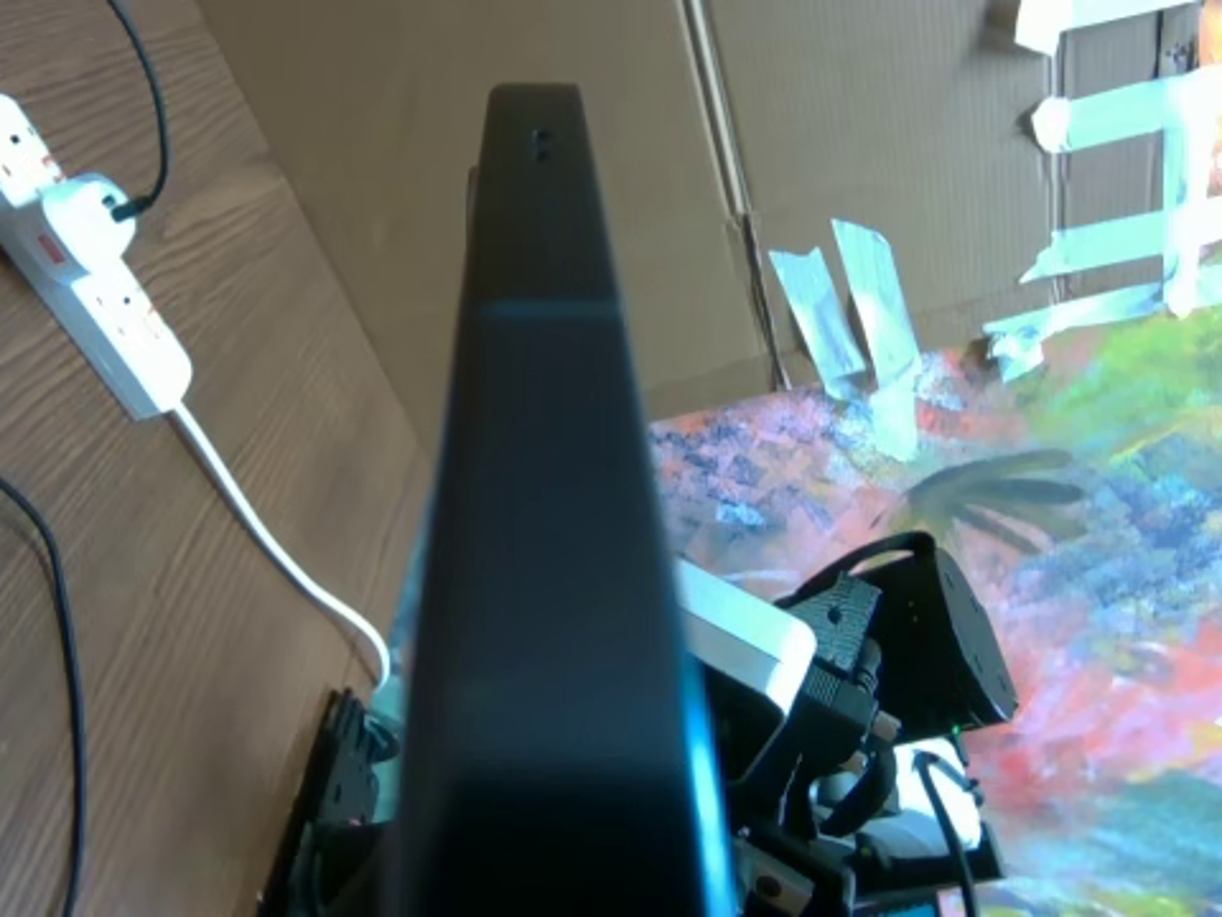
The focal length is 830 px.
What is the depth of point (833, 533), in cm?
111.0
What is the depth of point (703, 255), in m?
0.89
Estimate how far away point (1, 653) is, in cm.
41.9
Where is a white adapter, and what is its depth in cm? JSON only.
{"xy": [42, 207], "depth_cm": 45.6}
